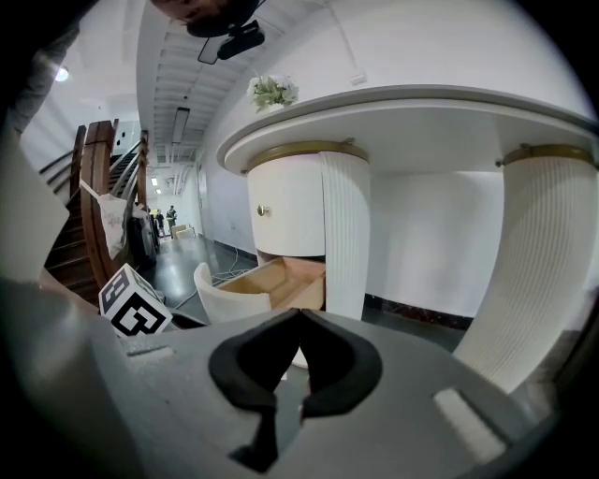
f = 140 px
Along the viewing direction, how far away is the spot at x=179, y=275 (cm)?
approximately 136.1 cm
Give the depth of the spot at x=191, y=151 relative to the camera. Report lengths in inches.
approximately 116.0 in
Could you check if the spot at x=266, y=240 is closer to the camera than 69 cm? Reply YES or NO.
YES
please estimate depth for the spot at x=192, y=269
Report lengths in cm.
approximately 149.0 cm
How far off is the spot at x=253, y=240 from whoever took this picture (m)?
approximately 1.519 m
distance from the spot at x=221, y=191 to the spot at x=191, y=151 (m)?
approximately 2.664 m
